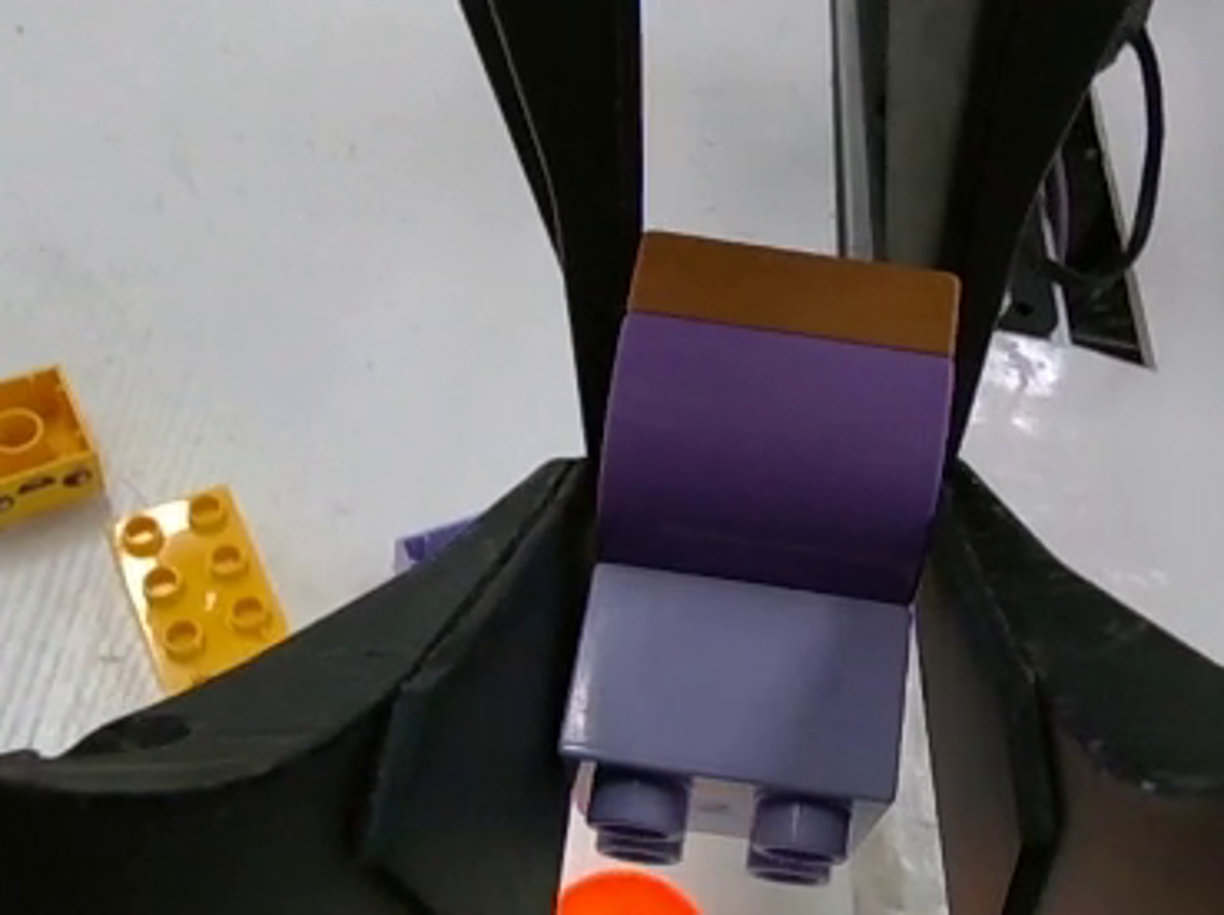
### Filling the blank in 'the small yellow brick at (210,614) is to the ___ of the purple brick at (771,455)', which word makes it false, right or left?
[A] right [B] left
[A]

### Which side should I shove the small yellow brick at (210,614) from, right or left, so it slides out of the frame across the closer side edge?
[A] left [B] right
[B]

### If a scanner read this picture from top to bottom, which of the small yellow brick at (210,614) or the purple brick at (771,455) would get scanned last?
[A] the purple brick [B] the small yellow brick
[B]

